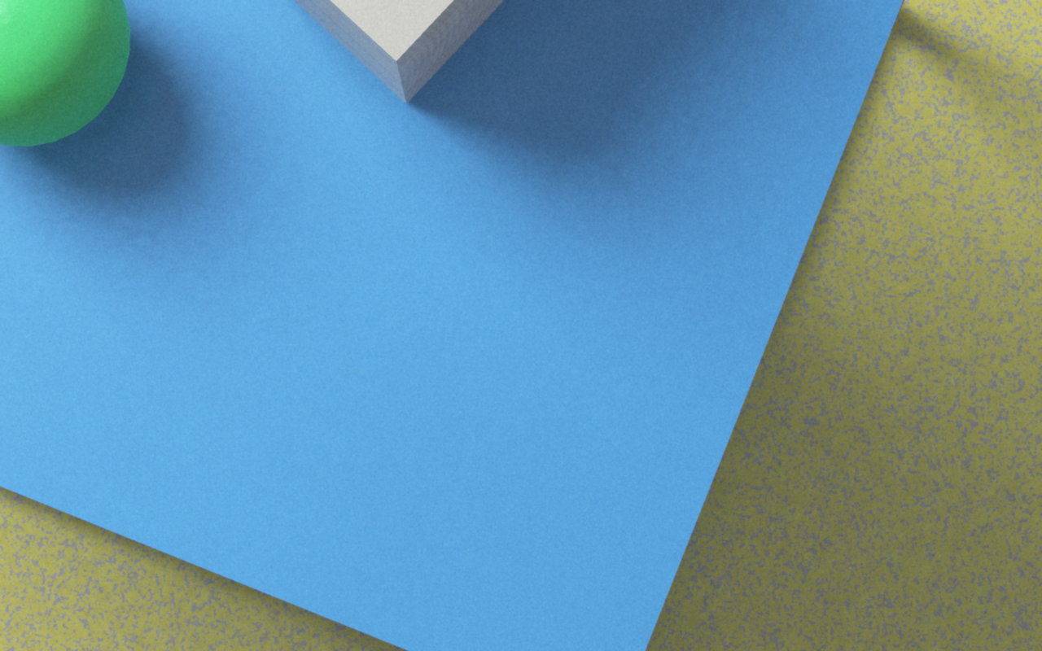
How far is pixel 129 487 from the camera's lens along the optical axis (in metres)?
1.182

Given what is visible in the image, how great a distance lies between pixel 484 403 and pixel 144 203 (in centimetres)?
12.4

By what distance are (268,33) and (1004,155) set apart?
411mm

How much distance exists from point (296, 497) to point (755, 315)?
0.504 ft

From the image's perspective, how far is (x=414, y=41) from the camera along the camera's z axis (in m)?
1.114

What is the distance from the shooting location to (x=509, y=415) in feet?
3.881

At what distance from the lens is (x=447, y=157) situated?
3.907 ft

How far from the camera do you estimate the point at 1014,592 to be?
1.487m

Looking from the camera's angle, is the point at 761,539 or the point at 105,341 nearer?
the point at 105,341

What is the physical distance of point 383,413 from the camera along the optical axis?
118.3 centimetres

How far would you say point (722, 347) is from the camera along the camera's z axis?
1185mm

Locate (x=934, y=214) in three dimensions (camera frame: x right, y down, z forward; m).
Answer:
(0.164, -0.044, 1.501)

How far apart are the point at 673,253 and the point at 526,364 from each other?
0.189 ft

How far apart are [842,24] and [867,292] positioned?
31.7 cm

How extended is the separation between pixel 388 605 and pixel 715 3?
21.5cm

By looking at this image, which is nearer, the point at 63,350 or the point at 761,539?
the point at 63,350

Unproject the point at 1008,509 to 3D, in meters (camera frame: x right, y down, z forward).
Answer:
(0.191, 0.072, 1.490)

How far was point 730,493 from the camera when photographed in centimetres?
149.1

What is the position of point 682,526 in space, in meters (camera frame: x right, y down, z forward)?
(0.050, 0.063, 1.179)

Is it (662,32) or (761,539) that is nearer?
(662,32)

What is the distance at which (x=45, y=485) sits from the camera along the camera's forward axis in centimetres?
118.2
